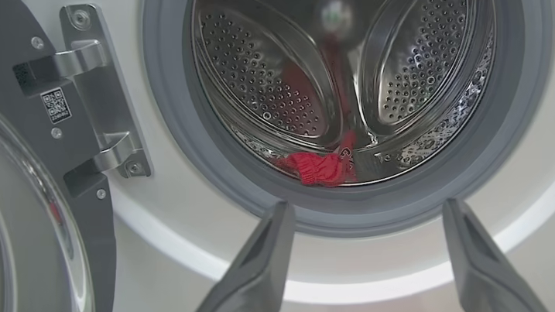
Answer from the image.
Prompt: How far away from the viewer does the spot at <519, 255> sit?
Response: 36.3 centimetres.

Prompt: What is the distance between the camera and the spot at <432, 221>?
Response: 37.5 centimetres.

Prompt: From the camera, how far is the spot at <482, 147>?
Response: 33.1 centimetres.

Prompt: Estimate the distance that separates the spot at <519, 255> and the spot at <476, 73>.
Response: 20.3 centimetres.

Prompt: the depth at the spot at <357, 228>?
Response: 38.7 centimetres.

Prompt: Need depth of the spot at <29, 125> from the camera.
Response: 25.7 centimetres.

